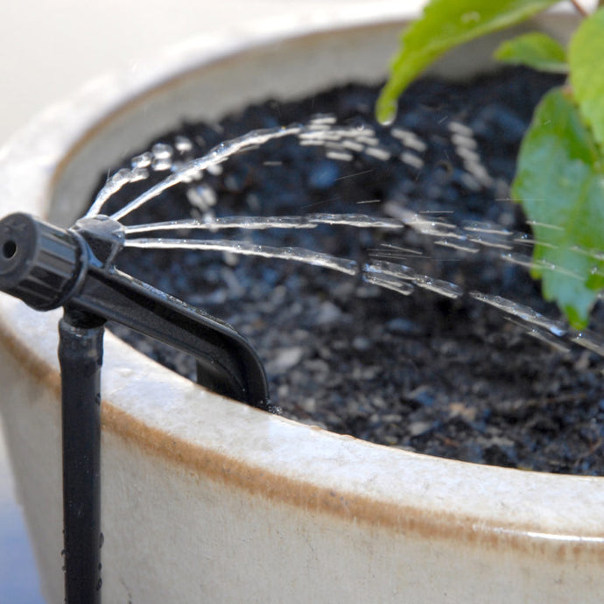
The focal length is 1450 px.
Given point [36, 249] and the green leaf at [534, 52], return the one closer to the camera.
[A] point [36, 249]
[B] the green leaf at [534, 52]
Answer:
A
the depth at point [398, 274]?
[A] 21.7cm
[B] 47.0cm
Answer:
B
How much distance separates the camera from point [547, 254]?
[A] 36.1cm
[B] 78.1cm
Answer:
A
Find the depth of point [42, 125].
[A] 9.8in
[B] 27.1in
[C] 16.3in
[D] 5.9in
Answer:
C
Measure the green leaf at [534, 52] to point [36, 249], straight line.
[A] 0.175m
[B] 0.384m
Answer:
A
